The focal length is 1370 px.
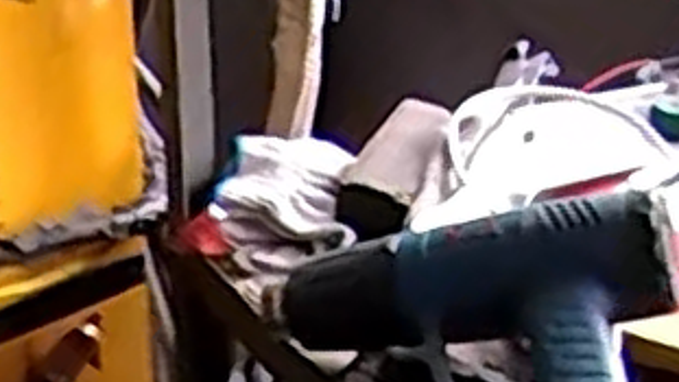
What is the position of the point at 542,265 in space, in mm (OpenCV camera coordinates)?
(111, 41, 746)

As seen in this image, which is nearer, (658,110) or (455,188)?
(455,188)

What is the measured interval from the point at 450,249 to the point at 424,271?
0.022 metres

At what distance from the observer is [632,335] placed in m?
0.772

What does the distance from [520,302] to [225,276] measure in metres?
0.258

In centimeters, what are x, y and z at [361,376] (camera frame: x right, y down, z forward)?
(1.2, 10.6, 78.0)

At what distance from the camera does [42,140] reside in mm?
1120

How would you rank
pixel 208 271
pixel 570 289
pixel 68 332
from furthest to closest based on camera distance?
pixel 68 332 → pixel 208 271 → pixel 570 289

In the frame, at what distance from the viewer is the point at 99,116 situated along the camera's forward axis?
110.9 cm

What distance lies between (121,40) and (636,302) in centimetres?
50.3

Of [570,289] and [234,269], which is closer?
[570,289]

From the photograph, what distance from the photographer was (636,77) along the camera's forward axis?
1.117 metres

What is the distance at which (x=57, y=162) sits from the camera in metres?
1.131

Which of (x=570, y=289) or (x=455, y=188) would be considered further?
(x=455, y=188)

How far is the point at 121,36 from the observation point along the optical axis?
1062 mm

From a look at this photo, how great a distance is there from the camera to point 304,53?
1006mm

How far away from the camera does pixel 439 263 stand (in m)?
0.781

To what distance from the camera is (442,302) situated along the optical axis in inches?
30.86

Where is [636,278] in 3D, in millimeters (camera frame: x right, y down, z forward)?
(157, 46, 722)

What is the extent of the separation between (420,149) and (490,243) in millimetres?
240

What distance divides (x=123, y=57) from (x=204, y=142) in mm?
148

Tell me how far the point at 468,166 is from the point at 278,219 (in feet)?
0.445

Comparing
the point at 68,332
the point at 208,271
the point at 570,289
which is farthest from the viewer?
the point at 68,332
